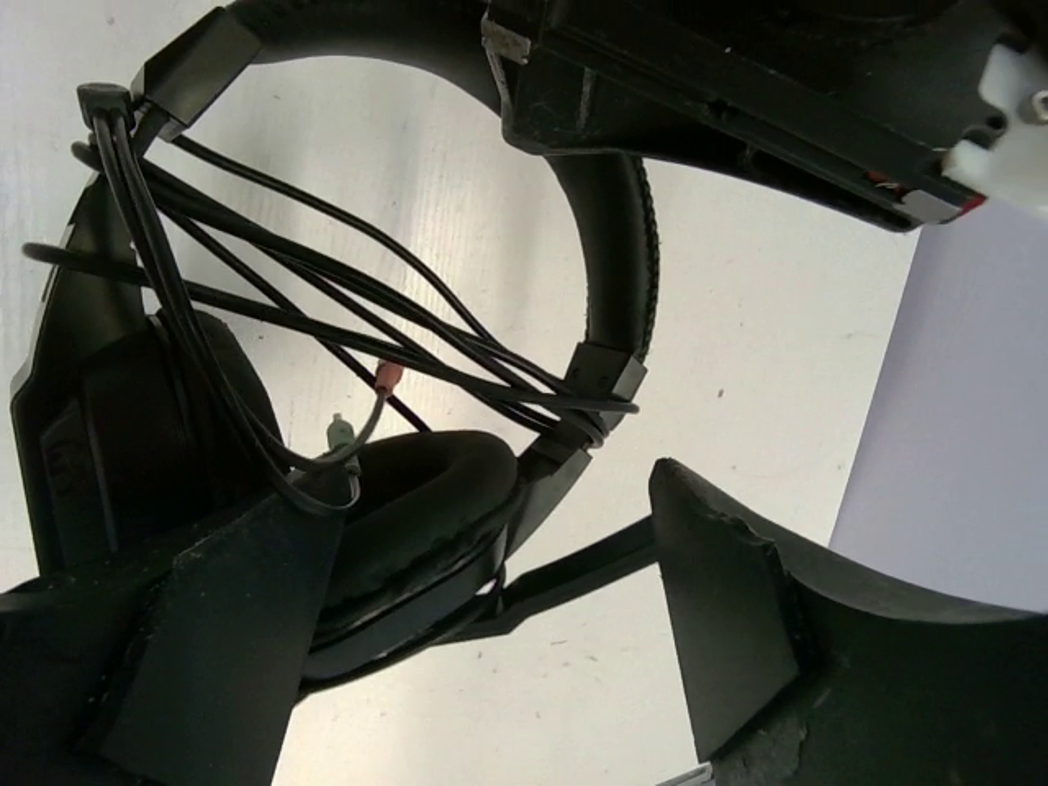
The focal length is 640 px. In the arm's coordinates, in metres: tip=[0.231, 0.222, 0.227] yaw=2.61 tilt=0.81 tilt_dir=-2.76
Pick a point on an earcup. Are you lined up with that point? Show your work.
Earcup: at (411, 510)
Where the gripper would land if it went straight down: (283, 337)
Offset right in the image ~ -0.013 m (as if seen from straight overhead; perspective puts the point's pixel right of the landing spot)
Offset up in the image ~ -0.015 m
Image right, in the arm's axes = (cos(yaw), sin(yaw)) = (cos(2.61), sin(2.61)) = (-0.862, 0.507)
Image up, in the arm's axes = (-sin(yaw), cos(yaw)) = (-0.507, -0.862)
Move = offset right * image right + offset up * image up = -0.013 * (-0.862, 0.507) + (-0.015) * (-0.507, -0.862) = (0.019, 0.006) m
Target = tip + move = (0.231, 0.222) + (0.019, 0.006) = (0.250, 0.228) m
Length of the move = sqrt(0.019**2 + 0.006**2) = 0.01992 m
Lined up (within 0.02 m)? 0.01992 < 0.02, so yes
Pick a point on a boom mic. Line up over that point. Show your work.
Boom mic: at (582, 565)
Where the gripper would land if it went straight down: (283, 337)
Offset right in the image ~ 0.034 m
Offset up in the image ~ -0.040 m
Image right, in the arm's axes = (cos(yaw), sin(yaw)) = (cos(2.61), sin(2.61)) = (-0.862, 0.507)
Image up, in the arm's axes = (-sin(yaw), cos(yaw)) = (-0.507, -0.862)
Move = offset right * image right + offset up * image up = 0.034 * (-0.862, 0.507) + (-0.040) * (-0.507, -0.862) = (-0.009, 0.052) m
Target = tip + move = (0.231, 0.222) + (-0.009, 0.052) = (0.222, 0.274) m
Length of the move = sqrt((-0.009)**2 + 0.052**2) = 0.053 m
Lined up before the move (within 0.02 m)? 0.053 >= 0.02, so no
